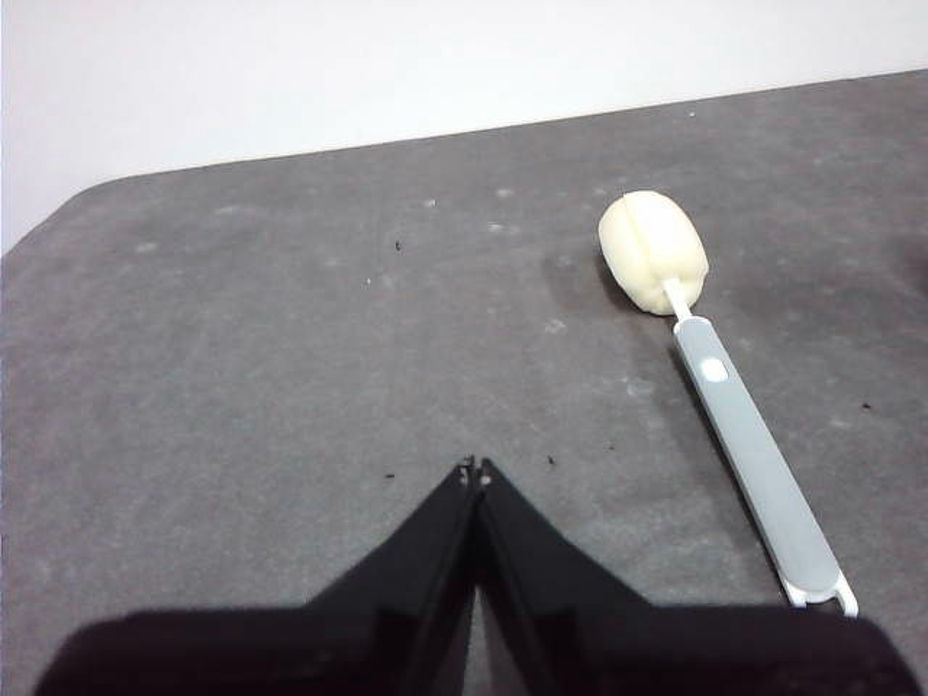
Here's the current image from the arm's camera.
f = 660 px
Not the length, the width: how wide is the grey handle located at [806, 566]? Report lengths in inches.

0.7 in.

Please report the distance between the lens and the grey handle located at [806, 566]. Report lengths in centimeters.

22.3 cm.

